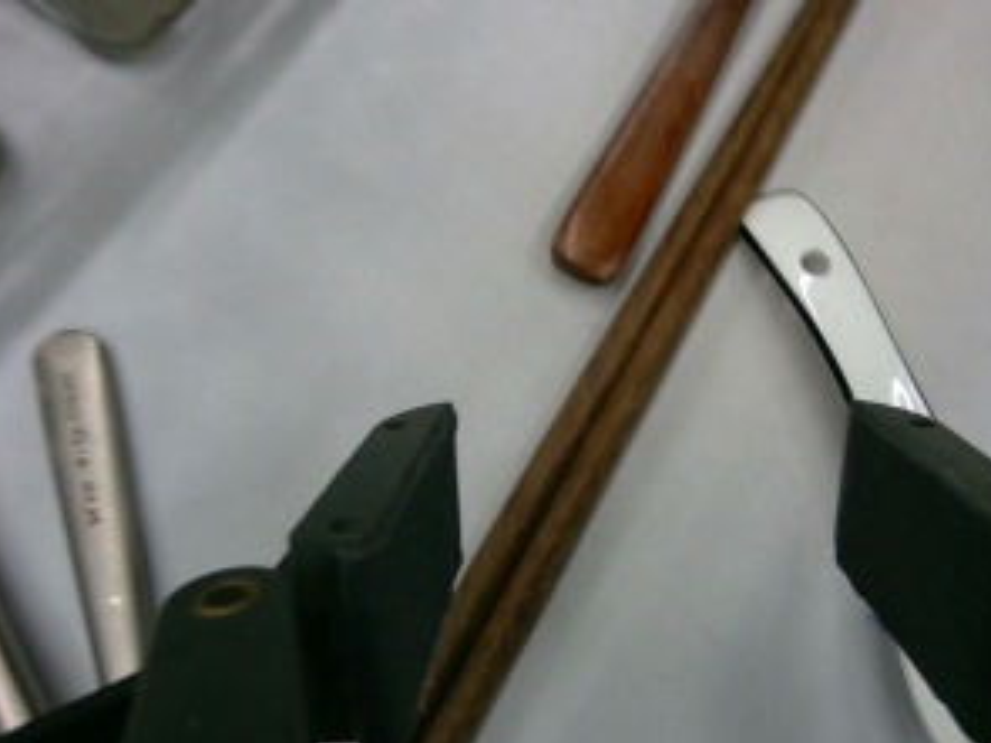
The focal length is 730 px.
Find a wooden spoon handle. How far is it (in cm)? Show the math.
Location: (613, 206)
Edges: (622, 119), (679, 148)
Size in the image = √((679 − 622)² + (148 − 119)²) = 64 px
Actual size ≈ 1.3 cm
Distance from the camera = focal length × actual size ÷ size in the image = 730 × 1.3 ÷ 64 = 14.8 cm
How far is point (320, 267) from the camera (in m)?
0.149
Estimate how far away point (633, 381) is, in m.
0.146
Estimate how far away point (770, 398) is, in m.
0.154
